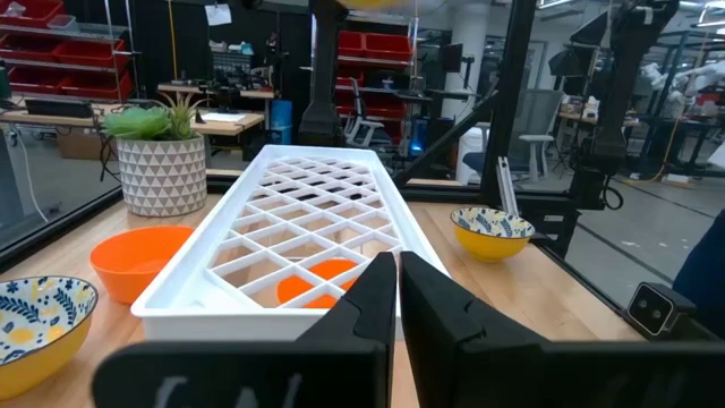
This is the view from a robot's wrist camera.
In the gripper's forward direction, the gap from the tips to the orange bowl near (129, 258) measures 28.6 centimetres.
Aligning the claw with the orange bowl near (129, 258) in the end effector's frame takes 29.0 centimetres left and 14.8 centimetres down.
